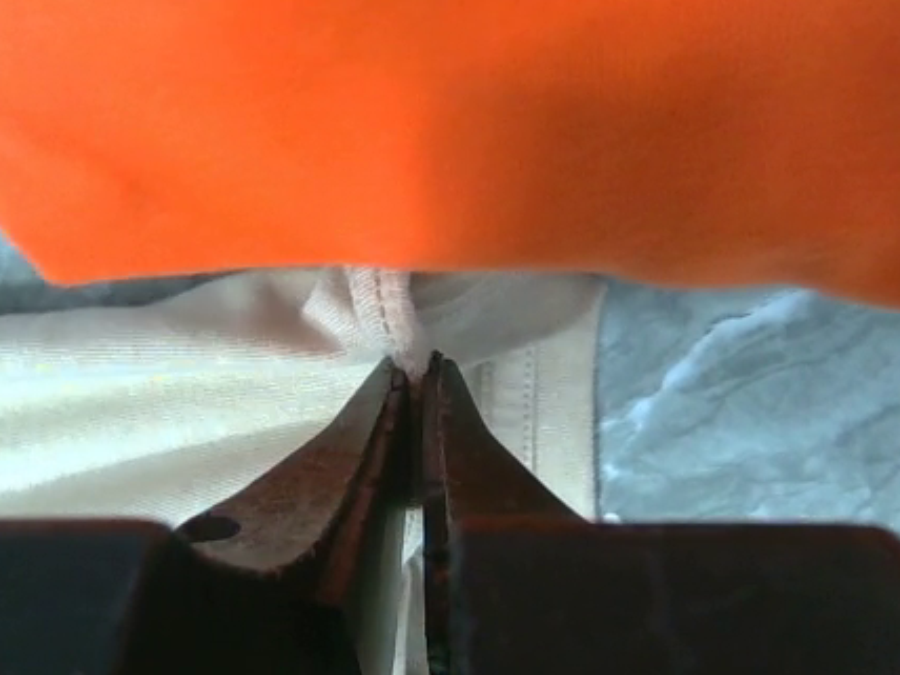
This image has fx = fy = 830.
The TCP must translate sideways to align with the cloth at (152, 411), by 2.4 in left.
The fingertips would come level with the cloth at (152, 411) after a forward move of 0.5 in.
